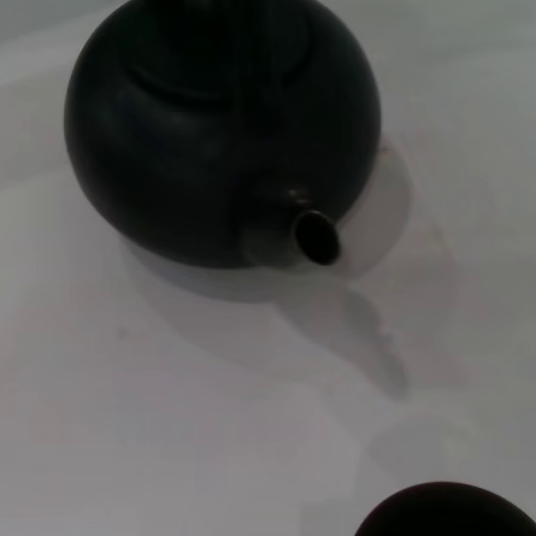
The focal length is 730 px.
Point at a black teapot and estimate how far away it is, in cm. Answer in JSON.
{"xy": [223, 109], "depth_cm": 25.7}
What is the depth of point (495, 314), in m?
0.309
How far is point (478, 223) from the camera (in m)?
0.338
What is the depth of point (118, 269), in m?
0.329
